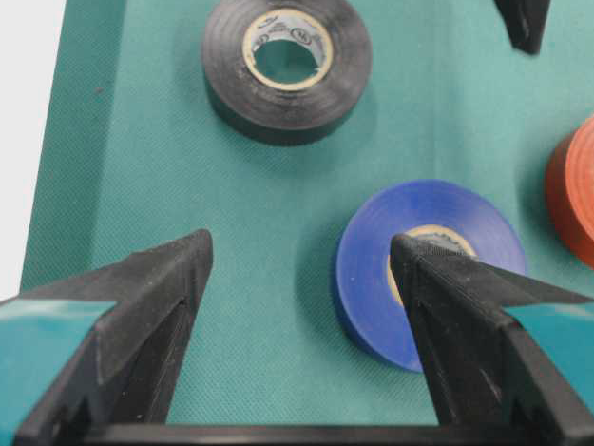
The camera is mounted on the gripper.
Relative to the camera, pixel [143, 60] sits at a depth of 25.5 cm.
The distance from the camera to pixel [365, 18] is 27.4 cm.
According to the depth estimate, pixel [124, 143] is 24.4 cm from the camera.
